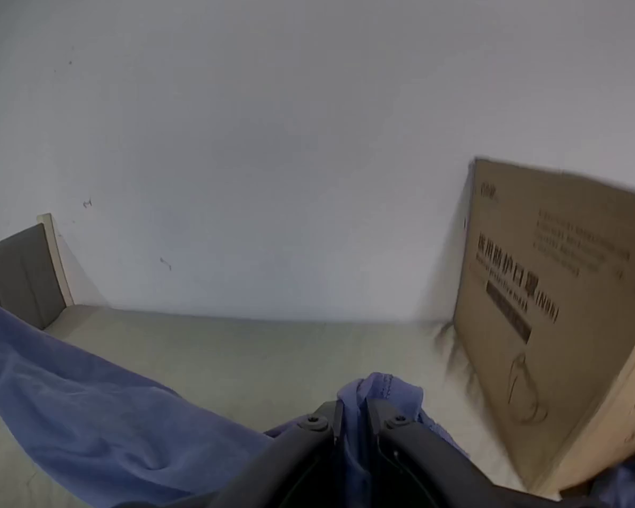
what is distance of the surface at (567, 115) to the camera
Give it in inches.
23.8 in

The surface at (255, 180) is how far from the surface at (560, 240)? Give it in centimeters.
72.0 cm

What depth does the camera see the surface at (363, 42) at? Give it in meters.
0.648 m

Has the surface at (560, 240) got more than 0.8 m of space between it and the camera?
no

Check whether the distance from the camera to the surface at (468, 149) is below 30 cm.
no

